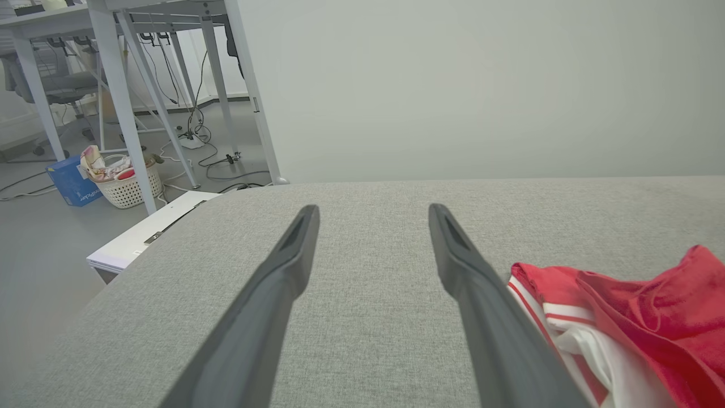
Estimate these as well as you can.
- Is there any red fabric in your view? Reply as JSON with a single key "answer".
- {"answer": "yes"}
- In this image, which is closer: the point at [468, 301] or the point near [634, 317]? Answer in a sentence.
- In this photo, of the point at [468, 301] and the point near [634, 317], the one closer to the camera is the point at [468, 301].
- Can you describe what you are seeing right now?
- My two grey gripper fingers reach over a grey fabric-like surface with red and white cloth on the right, a pale panel behind it, and a white-legged desk, cables, a basket and a blue box on the floor to the left.
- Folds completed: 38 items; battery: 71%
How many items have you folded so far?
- 38 items
- Could you estimate how far the laundry basket near [126, 184] is from the camera? Answer in a sentence.
- The camera is separated from the laundry basket near [126, 184] by 45.4 inches.
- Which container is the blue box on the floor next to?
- a white basket
